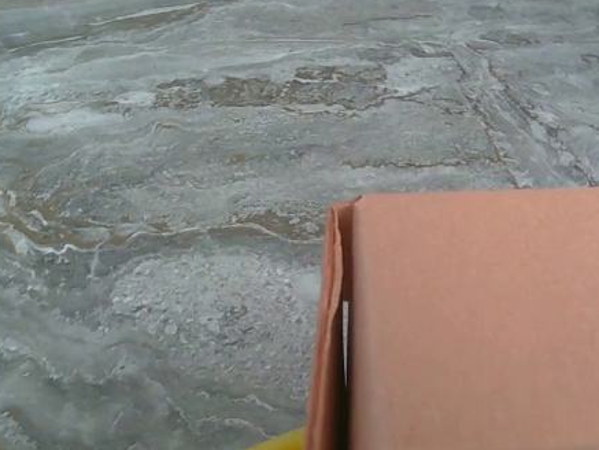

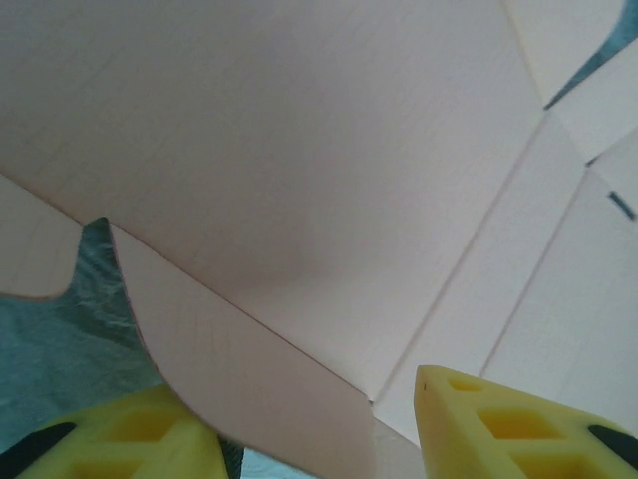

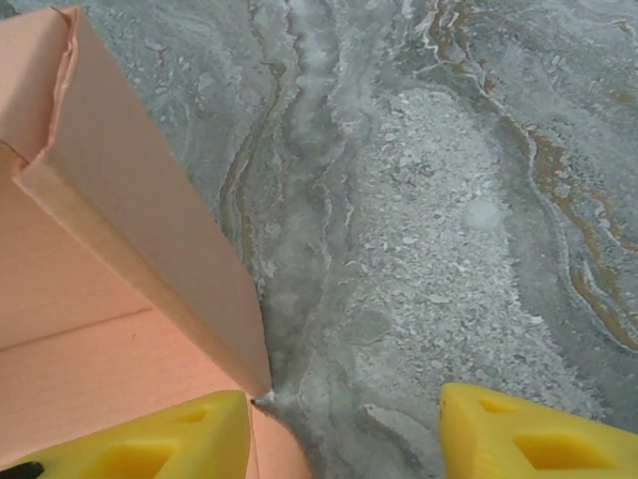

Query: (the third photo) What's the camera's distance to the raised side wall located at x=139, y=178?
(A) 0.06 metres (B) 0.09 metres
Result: B
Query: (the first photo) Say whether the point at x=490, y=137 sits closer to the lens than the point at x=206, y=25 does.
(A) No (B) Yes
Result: B
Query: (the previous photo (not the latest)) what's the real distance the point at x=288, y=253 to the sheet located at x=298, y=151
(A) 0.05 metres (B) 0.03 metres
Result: B
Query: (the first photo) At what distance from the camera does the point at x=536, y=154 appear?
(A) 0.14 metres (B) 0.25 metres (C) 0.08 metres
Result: B
